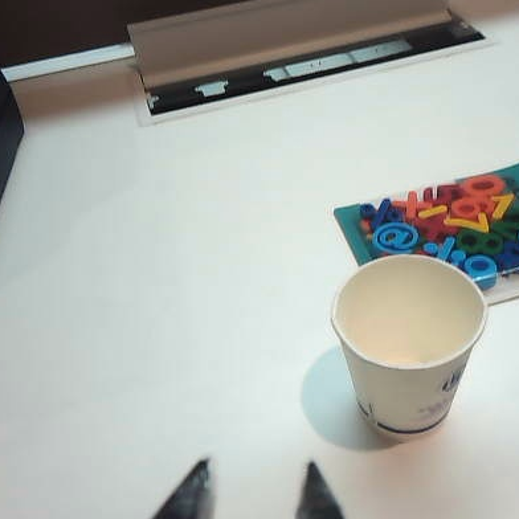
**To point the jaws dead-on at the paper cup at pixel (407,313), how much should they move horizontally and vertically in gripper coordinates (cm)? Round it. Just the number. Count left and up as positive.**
(-6, -12)

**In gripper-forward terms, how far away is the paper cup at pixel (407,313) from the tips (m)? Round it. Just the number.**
0.22

